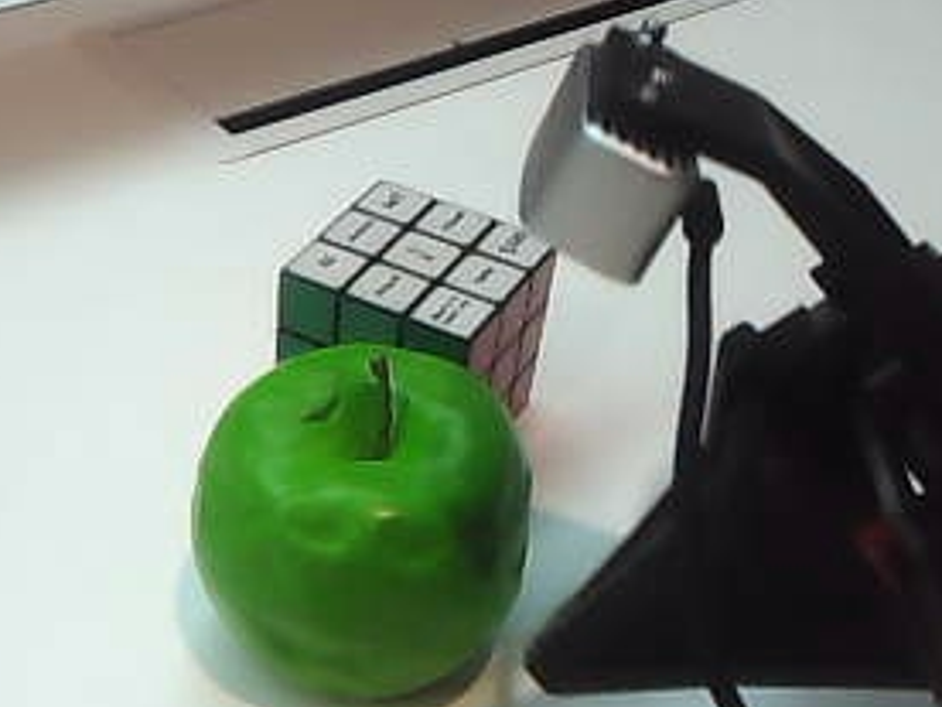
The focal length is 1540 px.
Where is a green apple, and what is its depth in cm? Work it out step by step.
Location: (366, 473)
Endpoints: (363, 346), (363, 698)
Size in the image = 698 − 346 = 352 px
True size ≈ 8.1 cm
Depth = focal length × true size ÷ size in the image = 1540 × 8.1 ÷ 352 = 35.4 cm
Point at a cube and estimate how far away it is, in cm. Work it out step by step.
Location: (418, 274)
Endpoints: (294, 260), (543, 318)
Size in the image = √((543 − 294)² + (318 − 260)²) = 256 px
True size ≈ 7.3 cm
Depth = focal length × true size ÷ size in the image = 1540 × 7.3 ÷ 256 = 43.9 cm
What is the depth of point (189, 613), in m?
0.394
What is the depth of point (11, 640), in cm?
38.6
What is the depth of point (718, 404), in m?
0.302
